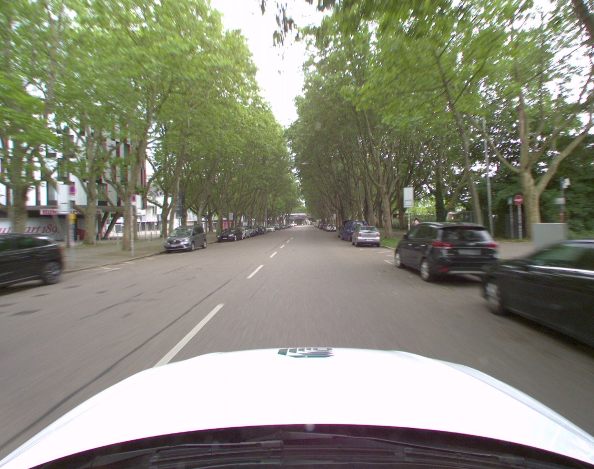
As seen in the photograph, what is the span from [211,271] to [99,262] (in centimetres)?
940

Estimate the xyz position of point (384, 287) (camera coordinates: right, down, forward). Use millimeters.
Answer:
(2070, 1225, 7941)

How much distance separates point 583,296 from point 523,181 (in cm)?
2004

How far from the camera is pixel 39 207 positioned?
140 feet

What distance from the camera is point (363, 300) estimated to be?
261 inches

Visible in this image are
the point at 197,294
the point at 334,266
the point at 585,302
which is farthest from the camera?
the point at 334,266

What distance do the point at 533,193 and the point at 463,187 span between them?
14890 mm

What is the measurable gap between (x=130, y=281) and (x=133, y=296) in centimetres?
256

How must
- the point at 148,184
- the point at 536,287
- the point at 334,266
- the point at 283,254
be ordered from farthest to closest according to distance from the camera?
the point at 148,184 → the point at 283,254 → the point at 334,266 → the point at 536,287

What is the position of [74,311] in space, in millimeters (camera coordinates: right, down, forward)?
(-4183, 1427, 6398)

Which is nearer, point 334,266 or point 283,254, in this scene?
point 334,266

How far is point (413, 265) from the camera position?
397 inches

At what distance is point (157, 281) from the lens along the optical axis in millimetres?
9758

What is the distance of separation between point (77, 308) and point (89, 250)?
21.0 meters

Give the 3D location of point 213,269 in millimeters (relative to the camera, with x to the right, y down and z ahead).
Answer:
(-2876, 1201, 11670)

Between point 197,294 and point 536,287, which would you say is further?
point 197,294

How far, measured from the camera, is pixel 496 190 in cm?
2595

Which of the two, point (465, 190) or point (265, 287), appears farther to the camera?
point (465, 190)

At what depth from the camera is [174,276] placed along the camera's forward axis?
10.5m

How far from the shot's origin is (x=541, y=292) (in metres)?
4.61

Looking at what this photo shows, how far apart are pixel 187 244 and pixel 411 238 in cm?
1583

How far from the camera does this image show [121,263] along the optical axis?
56.1ft

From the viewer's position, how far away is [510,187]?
22.4m
